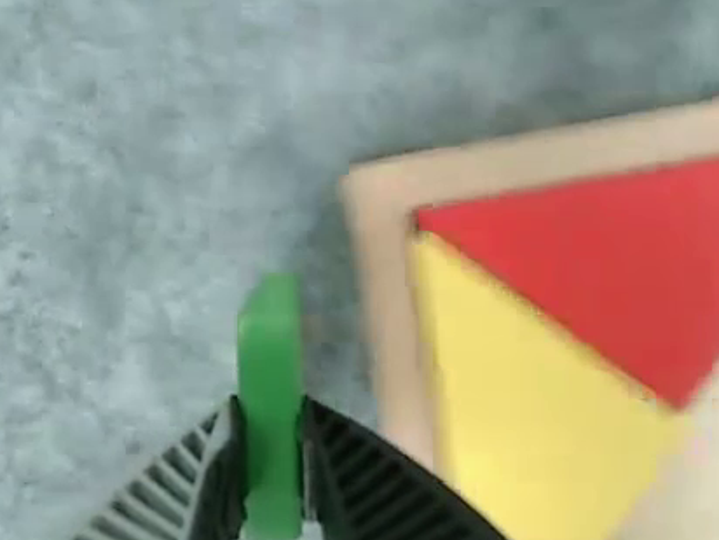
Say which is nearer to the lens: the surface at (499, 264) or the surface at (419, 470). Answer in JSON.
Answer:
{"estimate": "surface at (419, 470)"}
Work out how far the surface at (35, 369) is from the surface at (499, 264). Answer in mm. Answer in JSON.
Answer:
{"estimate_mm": 93}
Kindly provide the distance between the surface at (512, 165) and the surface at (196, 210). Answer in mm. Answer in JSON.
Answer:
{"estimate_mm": 62}
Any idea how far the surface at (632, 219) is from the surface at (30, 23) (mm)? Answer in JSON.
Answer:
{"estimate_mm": 120}
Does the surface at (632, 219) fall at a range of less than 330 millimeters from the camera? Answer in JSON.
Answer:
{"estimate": true}
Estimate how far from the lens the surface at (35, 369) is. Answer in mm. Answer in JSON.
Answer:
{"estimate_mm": 154}
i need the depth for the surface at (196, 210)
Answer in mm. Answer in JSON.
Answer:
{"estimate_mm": 155}
